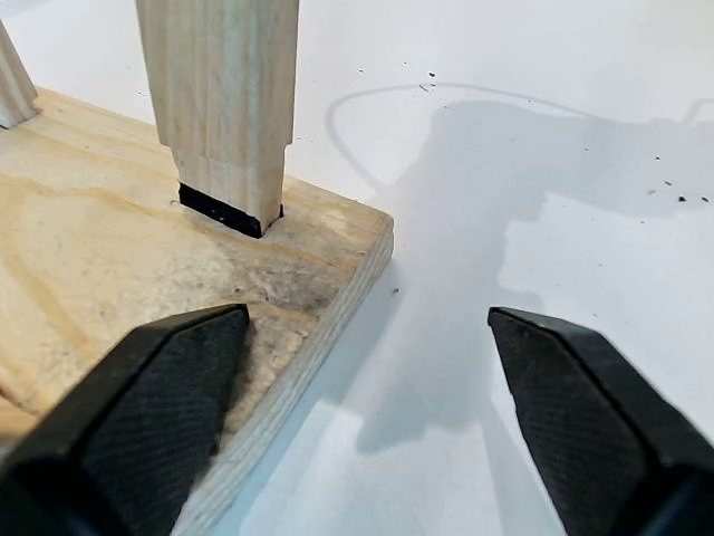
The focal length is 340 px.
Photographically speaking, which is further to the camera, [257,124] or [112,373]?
[257,124]

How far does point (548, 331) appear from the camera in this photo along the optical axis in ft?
0.235

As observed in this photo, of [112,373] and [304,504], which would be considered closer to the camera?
[112,373]

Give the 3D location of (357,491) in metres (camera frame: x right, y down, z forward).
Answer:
(-0.002, 0.059, 0.101)

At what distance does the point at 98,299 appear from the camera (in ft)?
0.325

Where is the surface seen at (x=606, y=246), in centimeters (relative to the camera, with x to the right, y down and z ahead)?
(11.5, -2.2, 16.0)

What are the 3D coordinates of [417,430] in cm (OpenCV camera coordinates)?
(1.8, 4.6, 11.1)

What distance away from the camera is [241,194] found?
11.8 cm

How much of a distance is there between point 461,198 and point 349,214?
0.247ft

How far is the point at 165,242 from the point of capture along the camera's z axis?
4.53 inches

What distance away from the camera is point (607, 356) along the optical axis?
2.44 inches

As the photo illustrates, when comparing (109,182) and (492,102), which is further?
(492,102)

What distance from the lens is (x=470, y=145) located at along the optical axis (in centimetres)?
20.7

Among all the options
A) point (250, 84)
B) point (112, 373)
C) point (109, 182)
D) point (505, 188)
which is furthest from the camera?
point (505, 188)

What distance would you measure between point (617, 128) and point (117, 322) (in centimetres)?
28.6

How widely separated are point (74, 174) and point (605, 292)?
8.70 inches

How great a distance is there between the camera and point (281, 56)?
0.093 metres

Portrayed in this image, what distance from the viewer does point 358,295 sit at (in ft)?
0.432

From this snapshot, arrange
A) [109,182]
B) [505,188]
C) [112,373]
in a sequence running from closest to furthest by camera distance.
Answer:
[112,373] < [109,182] < [505,188]

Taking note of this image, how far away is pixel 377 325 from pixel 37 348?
0.341 feet

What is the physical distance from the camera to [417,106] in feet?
0.750

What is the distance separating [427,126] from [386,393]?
17.5 centimetres

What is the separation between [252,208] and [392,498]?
0.104 m
